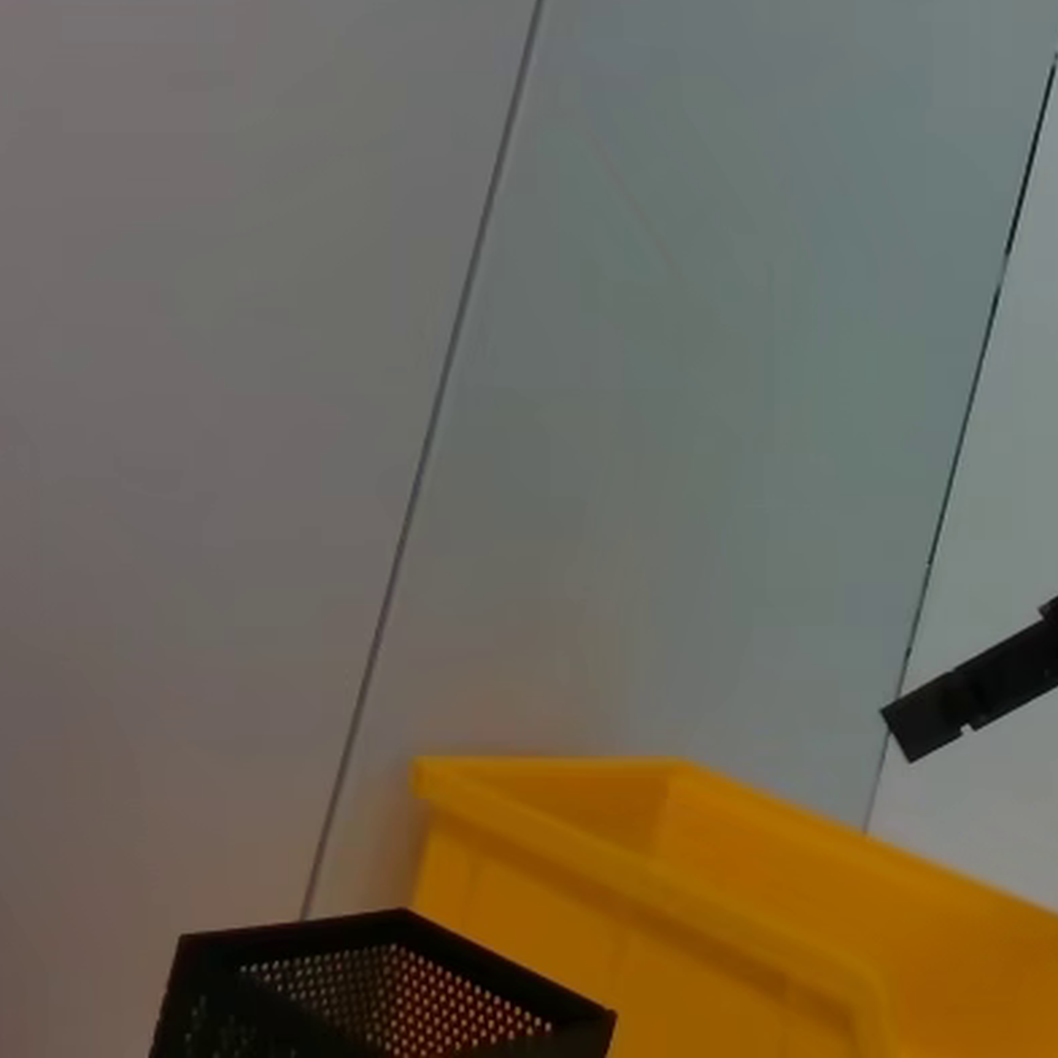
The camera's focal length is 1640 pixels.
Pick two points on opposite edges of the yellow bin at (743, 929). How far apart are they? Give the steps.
Real size ≈ 20.2 cm
Opposite edges: (416, 908), (1037, 908)
Size in pixels = 1037 - 416 = 621 px
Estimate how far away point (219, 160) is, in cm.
43.0
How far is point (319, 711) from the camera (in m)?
0.50
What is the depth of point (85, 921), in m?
0.44
